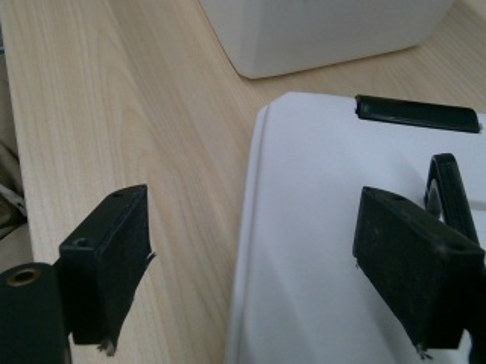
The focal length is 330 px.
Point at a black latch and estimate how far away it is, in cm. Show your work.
Location: (419, 114)
Edges: (356, 106), (477, 121)
Size in pixels = √((477 − 356)² + (121 − 106)²) = 122 px
Real size ≈ 6.7 cm
Distance = focal length × real size / size in pixels = 330 × 6.7 / 122 = 18.1 cm
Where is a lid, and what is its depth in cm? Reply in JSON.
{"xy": [322, 228], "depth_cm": 15.2}
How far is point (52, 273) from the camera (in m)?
0.065
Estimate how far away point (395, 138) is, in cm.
17.7
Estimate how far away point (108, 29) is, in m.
0.256
